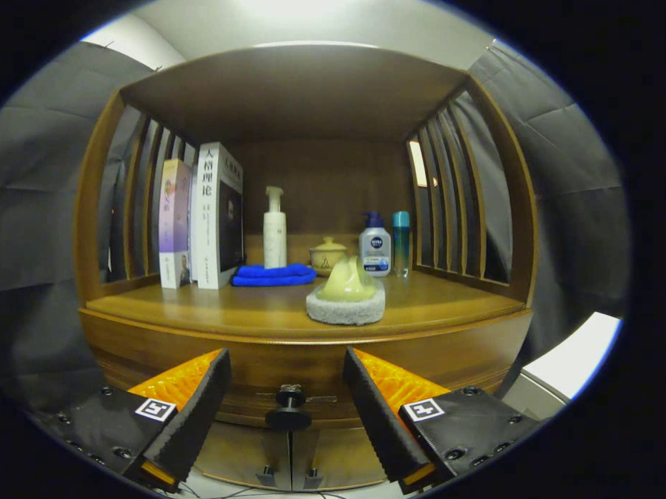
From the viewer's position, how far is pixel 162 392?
0.066m

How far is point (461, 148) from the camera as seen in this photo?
314 mm

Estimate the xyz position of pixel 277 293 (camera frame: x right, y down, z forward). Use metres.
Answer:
(-0.073, 0.068, 0.302)

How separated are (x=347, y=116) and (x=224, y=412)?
578mm

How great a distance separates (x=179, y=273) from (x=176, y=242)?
0.058m

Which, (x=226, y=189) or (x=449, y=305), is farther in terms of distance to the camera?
(x=226, y=189)

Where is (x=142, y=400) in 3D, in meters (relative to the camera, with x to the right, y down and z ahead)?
(-0.072, 0.069, 0.049)

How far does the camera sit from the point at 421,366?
17.6 cm

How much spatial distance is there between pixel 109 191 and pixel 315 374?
0.983 metres

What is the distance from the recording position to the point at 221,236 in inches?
13.32

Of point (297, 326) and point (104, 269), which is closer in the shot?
point (297, 326)

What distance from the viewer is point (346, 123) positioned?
444 millimetres

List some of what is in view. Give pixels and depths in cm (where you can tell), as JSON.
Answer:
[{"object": "blue-capped bottle", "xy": [374, 247], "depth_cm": 44.0}, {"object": "small dark round knob", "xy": [289, 408]}, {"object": "small lidded pot", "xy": [328, 255], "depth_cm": 43.4}, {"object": "white pump bottle", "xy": [274, 229], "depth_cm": 41.8}, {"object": "folded blue cloth", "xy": [273, 275], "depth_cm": 36.0}]

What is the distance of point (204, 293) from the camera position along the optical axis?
0.284 meters

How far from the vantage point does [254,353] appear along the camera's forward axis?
0.536ft

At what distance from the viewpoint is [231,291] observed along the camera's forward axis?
304 millimetres

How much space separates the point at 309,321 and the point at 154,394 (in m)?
0.150

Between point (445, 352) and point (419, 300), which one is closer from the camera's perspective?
point (445, 352)
